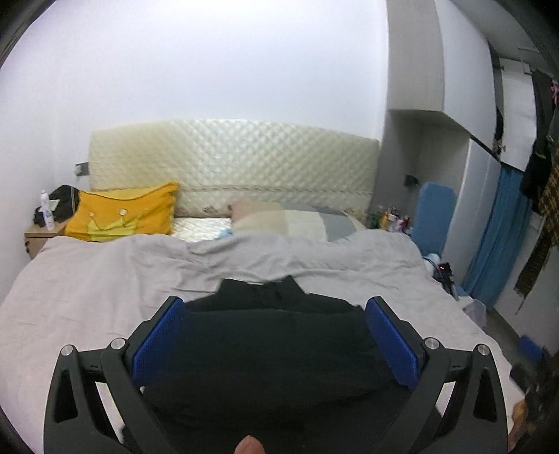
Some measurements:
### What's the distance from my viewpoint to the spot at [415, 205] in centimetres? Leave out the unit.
133.7

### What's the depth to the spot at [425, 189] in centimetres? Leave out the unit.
86.5

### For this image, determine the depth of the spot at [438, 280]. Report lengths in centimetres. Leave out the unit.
88.8

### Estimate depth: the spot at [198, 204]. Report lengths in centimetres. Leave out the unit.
110.6

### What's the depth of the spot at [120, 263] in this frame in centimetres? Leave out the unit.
55.0

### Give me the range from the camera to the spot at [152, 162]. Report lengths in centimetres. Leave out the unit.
96.5

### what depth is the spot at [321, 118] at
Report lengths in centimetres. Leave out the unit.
111.5

